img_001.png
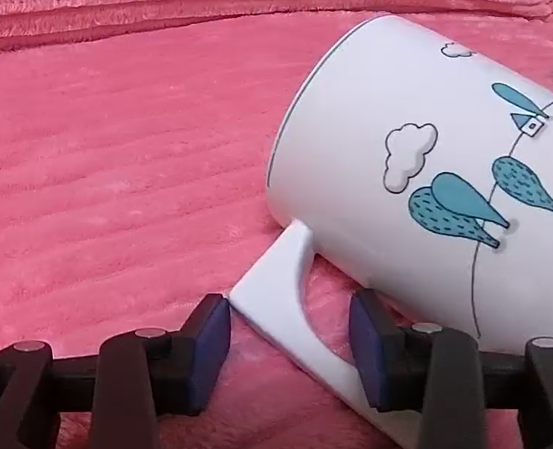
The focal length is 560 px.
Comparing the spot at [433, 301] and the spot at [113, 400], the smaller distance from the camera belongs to the spot at [113, 400].
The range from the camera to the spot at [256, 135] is 235 mm.
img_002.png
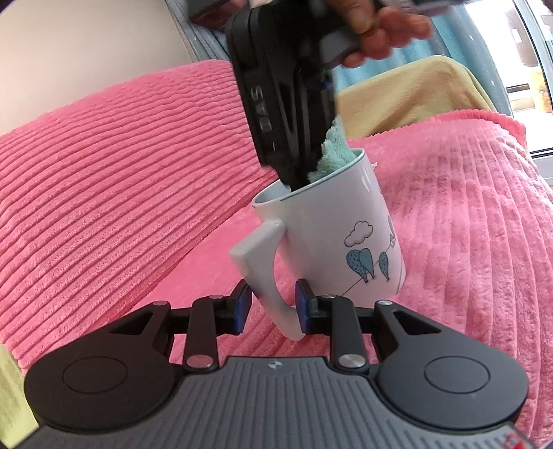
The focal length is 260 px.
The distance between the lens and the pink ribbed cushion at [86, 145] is 338 mm.
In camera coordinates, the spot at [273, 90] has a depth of 100 mm.
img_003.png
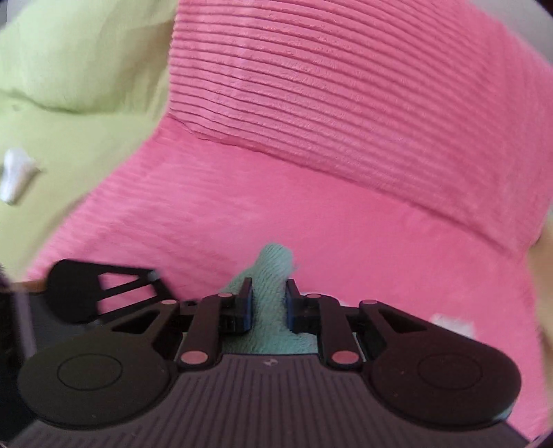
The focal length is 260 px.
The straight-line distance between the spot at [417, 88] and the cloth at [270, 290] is 381 mm.
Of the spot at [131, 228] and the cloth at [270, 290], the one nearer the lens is the cloth at [270, 290].
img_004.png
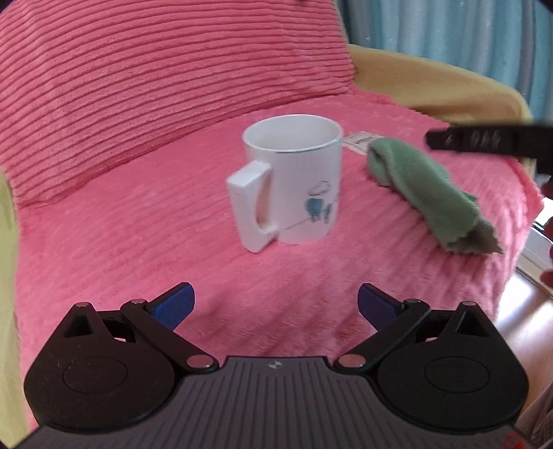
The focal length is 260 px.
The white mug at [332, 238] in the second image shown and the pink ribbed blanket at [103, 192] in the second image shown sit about 371 mm from each other.
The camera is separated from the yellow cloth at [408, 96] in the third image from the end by 508 mm.
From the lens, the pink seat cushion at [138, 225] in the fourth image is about 263 mm away.
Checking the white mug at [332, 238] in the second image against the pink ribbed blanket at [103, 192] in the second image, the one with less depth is the white mug.
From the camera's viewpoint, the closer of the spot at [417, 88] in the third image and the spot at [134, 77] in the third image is the spot at [417, 88] in the third image.
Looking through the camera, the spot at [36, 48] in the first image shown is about 278 mm away.
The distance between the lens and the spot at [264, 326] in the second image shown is 186 mm.
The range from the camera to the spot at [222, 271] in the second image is 306 mm.
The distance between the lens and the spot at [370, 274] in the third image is 300 mm.
